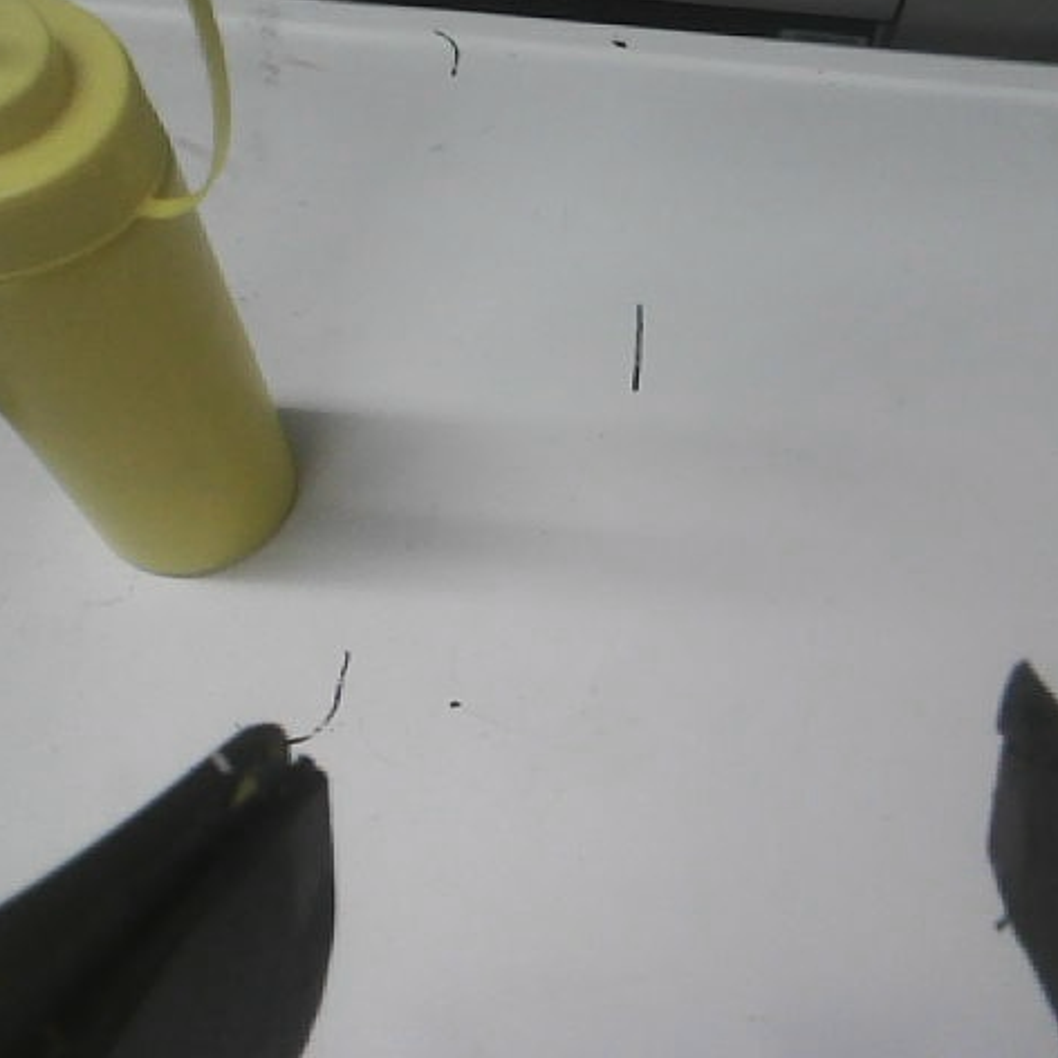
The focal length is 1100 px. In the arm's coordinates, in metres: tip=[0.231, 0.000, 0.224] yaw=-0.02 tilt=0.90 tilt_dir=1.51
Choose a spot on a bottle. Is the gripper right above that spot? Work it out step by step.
Bottle: at (72, 294)
Where the gripper would land: (620, 1015)
Error right in the image ≈ -0.114 m
Error up in the image ≈ 0.121 m
Image right, in the arm's axes = (cos(yaw), sin(yaw)) = (cos(-0.02), sin(-0.02)) = (1.000, -0.020)
Image up, in the arm's axes = (-sin(yaw), cos(yaw)) = (0.020, 1.000)
Move = error right · image right + error up · image up = -0.114 · (1.000, -0.020) + 0.121 · (0.020, 1.000) = (-0.112, 0.123) m
New position = tip + move = (0.231, 0.000) + (-0.112, 0.123) = (0.119, 0.123) m
Distance to move = √((-0.112)² + 0.123²) = 0.166 m
Lined up (within 0.02 m)? 0.166 ≥ 0.02, so no
